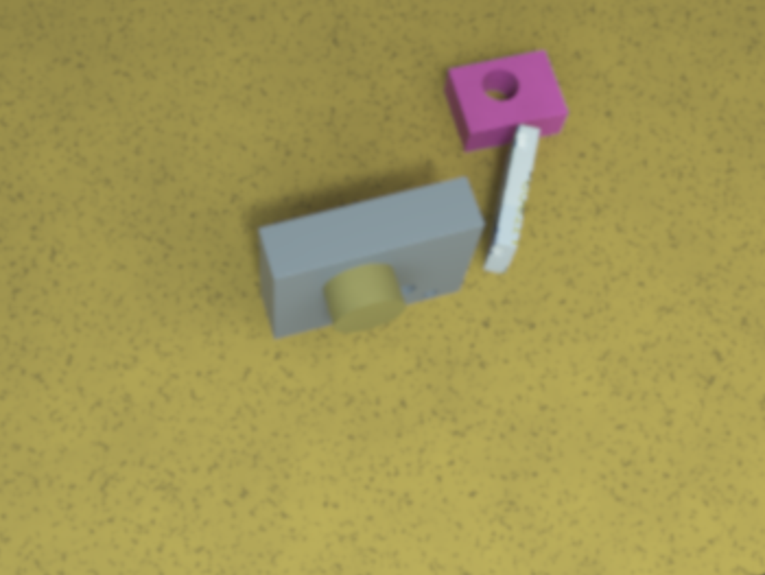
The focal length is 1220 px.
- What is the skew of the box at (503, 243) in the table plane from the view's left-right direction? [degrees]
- 77 deg.
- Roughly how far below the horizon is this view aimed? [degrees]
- 68 deg.
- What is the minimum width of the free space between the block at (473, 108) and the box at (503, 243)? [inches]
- 0.4 inches.
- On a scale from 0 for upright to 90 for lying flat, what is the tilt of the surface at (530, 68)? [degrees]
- 89 deg.
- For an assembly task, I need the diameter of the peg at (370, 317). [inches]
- 2.0 inches.
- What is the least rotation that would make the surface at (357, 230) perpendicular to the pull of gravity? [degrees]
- 0 deg.
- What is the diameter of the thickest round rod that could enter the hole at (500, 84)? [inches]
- 1.2 inches.
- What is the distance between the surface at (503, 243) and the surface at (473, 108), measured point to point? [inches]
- 4.9 inches.
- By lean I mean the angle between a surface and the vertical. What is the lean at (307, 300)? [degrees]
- 0 deg.
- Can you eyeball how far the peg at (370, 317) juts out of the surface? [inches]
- 1.1 inches.
